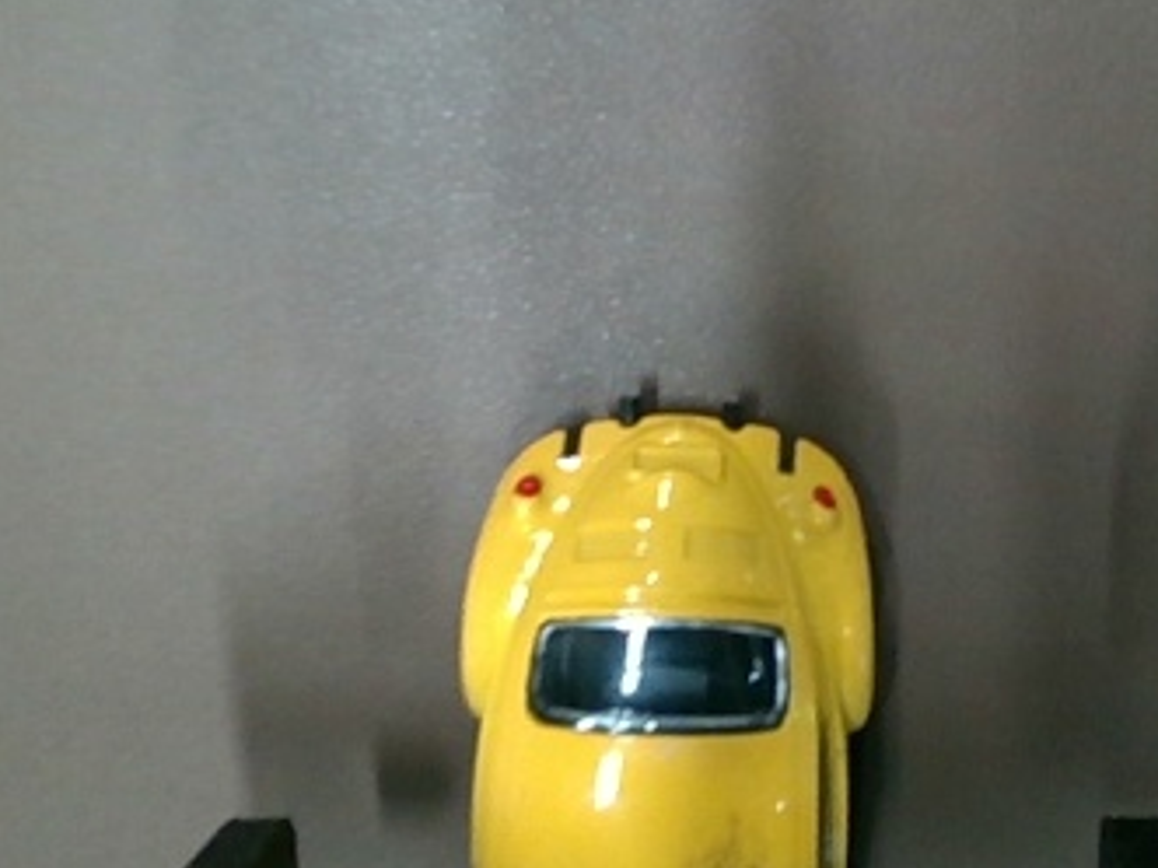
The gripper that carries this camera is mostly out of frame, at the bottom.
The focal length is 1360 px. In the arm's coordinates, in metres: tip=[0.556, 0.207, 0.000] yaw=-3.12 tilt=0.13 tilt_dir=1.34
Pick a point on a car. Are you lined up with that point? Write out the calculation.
Car: pixel (666, 827)
Spot straight below the gripper: (702, 842)
Gap right in the picture ≈ 0.000 m
Gap up in the picture ≈ 0.020 m
Picture right, in the arm's axes = (cos(yaw), sin(yaw)) = (cos(-3.12), sin(-3.12)) = (-1.000, -0.022)
Picture up, in the arm's axes = (-sin(yaw), cos(yaw)) = (0.022, -1.000)
Move = gap right · picture right + gap up · picture up = 0.000 · (-1.000, -0.022) + 0.020 · (0.022, -1.000) = (0.000, -0.020) m
New position = tip + move = (0.556, 0.207) + (0.000, -0.020) = (0.556, 0.187) m
Length of the move = √(0.000² + (-0.020)²) = 0.02000 m
Lined up (within 0.02 m)? 0.02000 ≥ 0.02, so no
